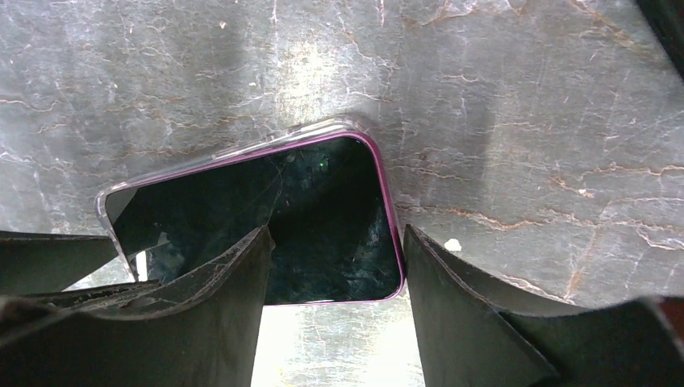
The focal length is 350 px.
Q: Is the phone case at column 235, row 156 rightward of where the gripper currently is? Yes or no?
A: no
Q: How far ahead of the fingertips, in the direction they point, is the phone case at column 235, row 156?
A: about 0.036m
